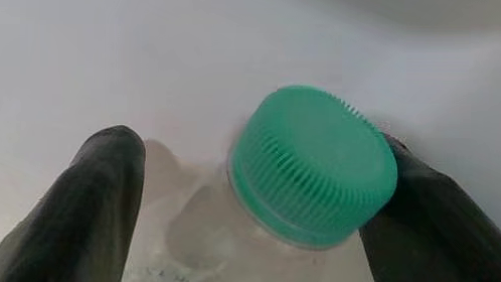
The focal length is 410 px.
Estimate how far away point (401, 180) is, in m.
0.07
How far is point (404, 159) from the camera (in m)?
0.08
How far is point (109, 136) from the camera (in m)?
0.08
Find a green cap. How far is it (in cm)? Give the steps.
Position in the image: (312, 167)
Endpoints: (251, 117), (370, 219)
Size in pixels = √((370 - 251)² + (219 - 117)²) = 157 px
Physical size ≈ 2.8 cm
Depth = focal length × physical size / size in pixels = 410 × 2.8 / 157 = 7.3 cm
